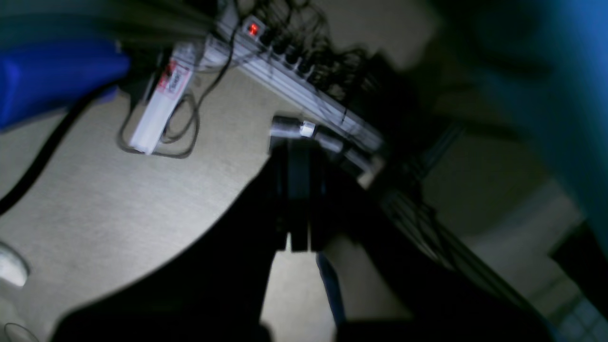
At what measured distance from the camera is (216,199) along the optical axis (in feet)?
0.786

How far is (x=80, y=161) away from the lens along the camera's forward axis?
21.1 centimetres

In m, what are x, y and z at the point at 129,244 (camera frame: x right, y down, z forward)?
(-0.164, 0.069, 0.244)

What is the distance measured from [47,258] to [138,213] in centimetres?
9.7

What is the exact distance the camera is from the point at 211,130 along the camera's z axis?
0.217m

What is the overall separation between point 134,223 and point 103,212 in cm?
2.6

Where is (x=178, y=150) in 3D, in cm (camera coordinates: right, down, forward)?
(-10.6, -1.7, 21.9)

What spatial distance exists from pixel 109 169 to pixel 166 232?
73mm

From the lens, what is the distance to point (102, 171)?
0.709 feet

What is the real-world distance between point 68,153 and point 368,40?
0.257 m

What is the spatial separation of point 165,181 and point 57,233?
0.110m

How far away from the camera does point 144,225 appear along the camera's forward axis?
23.8 centimetres

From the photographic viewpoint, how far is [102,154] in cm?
21.1

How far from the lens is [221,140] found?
0.725 ft

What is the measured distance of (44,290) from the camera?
0.249 meters

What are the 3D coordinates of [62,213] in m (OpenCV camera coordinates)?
(-0.210, 0.037, 0.224)

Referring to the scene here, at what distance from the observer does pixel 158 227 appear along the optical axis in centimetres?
24.1

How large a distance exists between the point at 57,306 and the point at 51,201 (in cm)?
12.1
